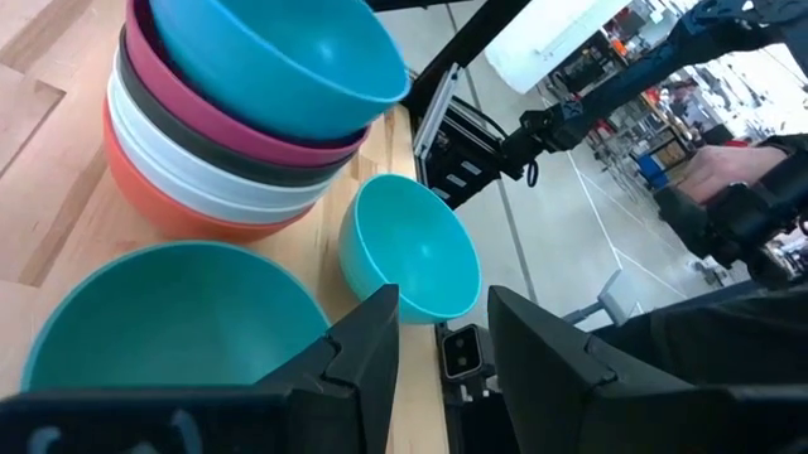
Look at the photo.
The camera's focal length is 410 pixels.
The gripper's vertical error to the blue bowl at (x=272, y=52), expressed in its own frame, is 7 centimetres up.
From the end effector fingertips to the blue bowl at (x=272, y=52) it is 13 centimetres.
